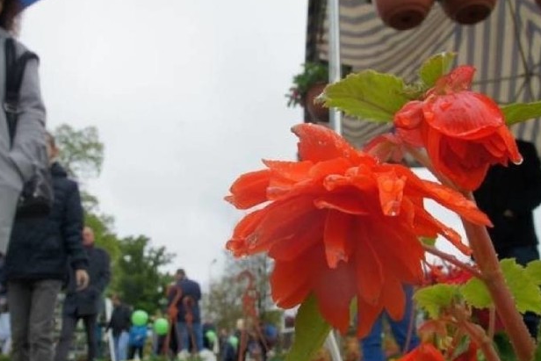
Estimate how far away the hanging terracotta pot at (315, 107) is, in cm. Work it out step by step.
Edges: (316, 83), (320, 123)
Actual size ≈ 22.3 cm
Size in the image = √((320 − 316)² + (123 − 83)²) = 40 px
Focal length ≈ 700 px
Depth = focal length × actual size / size in the image = 700 × 22.3 / 40 = 390.2 cm
